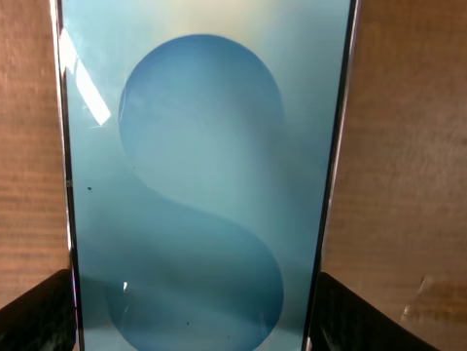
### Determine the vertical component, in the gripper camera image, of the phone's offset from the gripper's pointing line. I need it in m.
Up: 0.059m

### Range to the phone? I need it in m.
0.075m

